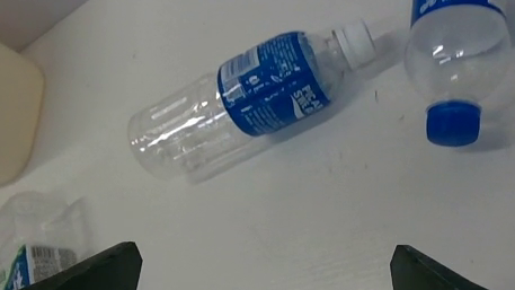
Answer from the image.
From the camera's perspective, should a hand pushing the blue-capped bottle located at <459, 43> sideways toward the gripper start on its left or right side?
Right

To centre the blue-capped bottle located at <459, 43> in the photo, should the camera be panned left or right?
Right

